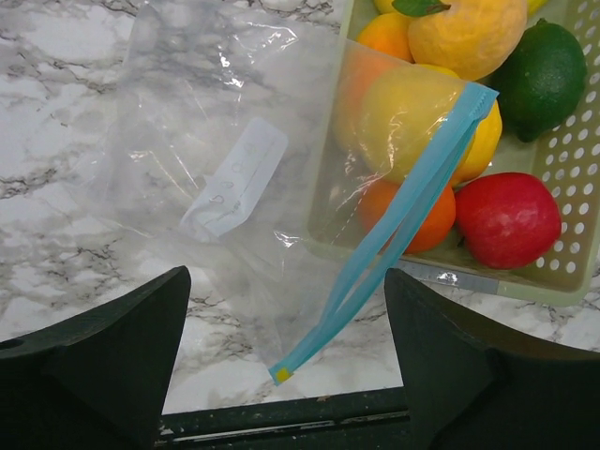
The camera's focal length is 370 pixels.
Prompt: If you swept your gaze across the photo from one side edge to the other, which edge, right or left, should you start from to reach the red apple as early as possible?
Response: right

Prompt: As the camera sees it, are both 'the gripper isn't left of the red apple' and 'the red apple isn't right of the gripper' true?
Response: no

